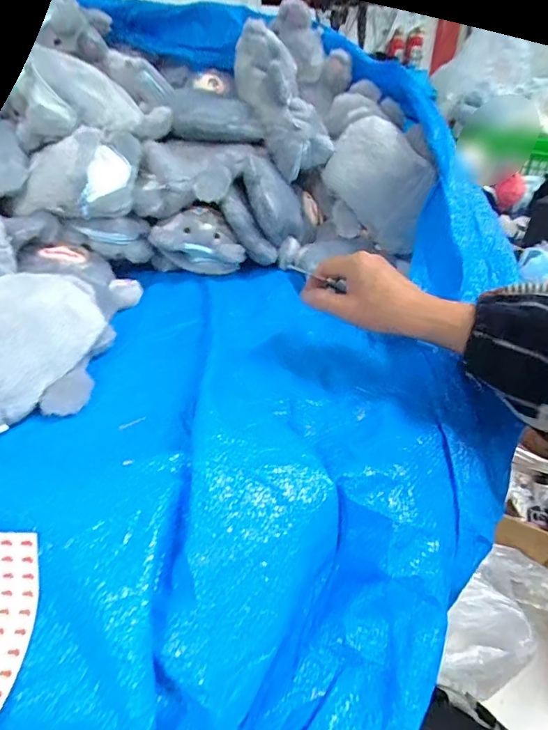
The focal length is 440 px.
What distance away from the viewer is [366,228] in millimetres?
588

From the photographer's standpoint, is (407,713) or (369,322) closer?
(407,713)

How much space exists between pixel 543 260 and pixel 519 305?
33.5 centimetres

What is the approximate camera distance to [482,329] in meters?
0.325

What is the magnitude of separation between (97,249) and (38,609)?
0.433 m

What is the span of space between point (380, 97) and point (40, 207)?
0.440 m

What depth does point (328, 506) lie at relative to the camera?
280mm

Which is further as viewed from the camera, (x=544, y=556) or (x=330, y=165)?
(x=544, y=556)

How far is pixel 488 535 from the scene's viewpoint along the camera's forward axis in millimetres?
328

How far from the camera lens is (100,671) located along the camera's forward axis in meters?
0.221

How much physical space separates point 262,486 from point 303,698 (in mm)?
132

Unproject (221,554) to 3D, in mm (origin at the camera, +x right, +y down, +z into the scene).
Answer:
(-30, 107, 249)

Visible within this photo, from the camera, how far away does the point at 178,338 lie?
1.599 ft

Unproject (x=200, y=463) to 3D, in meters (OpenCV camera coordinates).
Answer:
(-0.045, 0.061, 0.272)

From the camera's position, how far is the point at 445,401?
1.209 ft

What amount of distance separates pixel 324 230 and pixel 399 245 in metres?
0.119

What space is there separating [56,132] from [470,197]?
1.574 feet

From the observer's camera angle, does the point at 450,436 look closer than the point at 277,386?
Yes

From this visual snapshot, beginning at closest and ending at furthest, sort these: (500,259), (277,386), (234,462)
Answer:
(234,462)
(277,386)
(500,259)

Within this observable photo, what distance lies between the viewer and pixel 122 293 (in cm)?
54.1

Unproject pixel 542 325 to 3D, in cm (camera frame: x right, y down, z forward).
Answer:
(18.7, -2.7, 30.6)

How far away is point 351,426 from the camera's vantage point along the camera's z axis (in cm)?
36.7

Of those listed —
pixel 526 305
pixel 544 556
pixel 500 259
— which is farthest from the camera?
pixel 544 556
